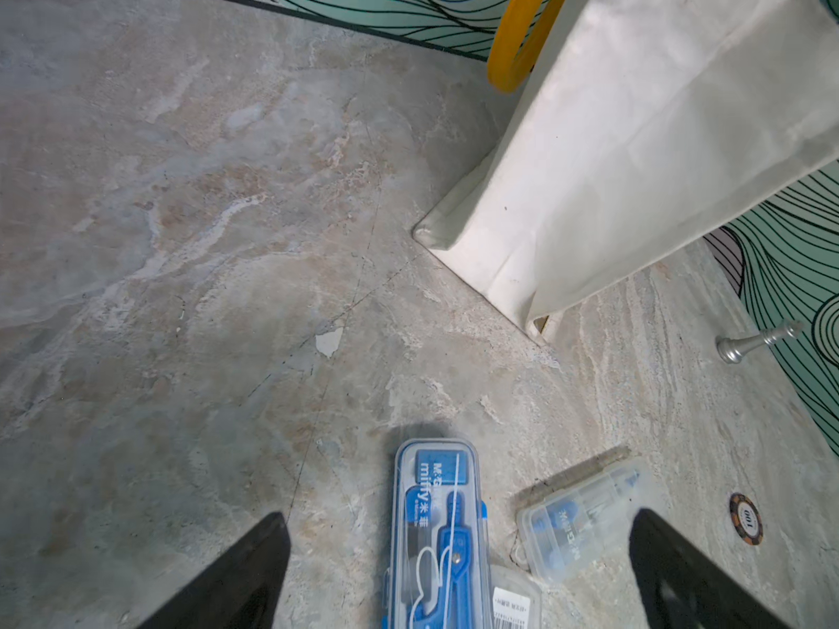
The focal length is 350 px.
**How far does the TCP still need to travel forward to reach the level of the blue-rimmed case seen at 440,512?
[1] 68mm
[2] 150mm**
[1] 68mm

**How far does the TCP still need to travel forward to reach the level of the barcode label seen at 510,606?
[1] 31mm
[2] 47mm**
[2] 47mm

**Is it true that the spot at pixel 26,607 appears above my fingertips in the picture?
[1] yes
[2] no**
[2] no

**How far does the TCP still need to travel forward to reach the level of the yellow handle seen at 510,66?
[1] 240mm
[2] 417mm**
[1] 240mm

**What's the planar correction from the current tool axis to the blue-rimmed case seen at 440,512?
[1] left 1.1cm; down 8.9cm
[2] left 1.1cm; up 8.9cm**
[1] left 1.1cm; down 8.9cm

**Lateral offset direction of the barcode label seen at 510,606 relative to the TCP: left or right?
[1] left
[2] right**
[2] right

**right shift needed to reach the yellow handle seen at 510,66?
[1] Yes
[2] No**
[1] Yes

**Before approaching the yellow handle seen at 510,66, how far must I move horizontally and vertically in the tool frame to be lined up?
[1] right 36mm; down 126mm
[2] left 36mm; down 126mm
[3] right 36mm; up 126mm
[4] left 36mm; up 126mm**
[3] right 36mm; up 126mm

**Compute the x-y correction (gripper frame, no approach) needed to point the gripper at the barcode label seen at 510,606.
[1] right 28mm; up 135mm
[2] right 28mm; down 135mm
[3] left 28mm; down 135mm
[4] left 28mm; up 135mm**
[2] right 28mm; down 135mm

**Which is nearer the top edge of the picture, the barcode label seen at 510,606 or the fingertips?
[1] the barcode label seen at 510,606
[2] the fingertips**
[2] the fingertips

